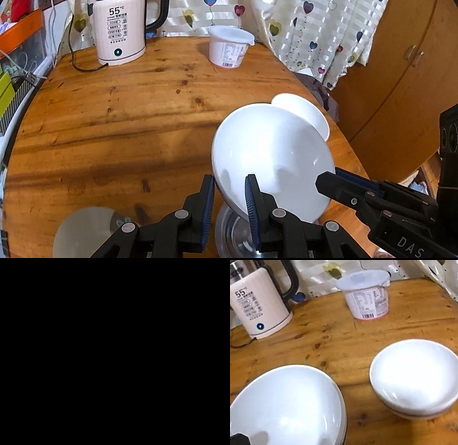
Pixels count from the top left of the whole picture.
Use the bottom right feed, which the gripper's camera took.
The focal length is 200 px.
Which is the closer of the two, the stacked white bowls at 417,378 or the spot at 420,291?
The stacked white bowls at 417,378
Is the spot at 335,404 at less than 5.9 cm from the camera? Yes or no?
No
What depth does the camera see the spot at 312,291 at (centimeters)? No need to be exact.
About 63 cm
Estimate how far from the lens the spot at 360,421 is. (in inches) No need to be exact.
About 10 in
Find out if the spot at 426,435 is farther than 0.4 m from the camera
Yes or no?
No
